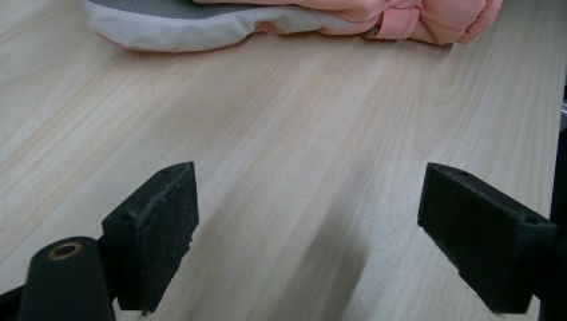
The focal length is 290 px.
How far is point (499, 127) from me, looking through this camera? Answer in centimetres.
Roughly 16.0 centimetres from the viewpoint.
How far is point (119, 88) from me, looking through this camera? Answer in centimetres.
Roughly 13.4 centimetres from the viewpoint.
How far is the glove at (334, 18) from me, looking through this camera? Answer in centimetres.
Roughly 15.3 centimetres from the viewpoint.
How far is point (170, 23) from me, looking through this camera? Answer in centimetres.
Roughly 12.9 centimetres from the viewpoint.
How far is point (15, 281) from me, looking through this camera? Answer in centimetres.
Roughly 9.5 centimetres from the viewpoint.
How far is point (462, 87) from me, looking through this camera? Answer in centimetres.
Roughly 16.9 centimetres from the viewpoint.
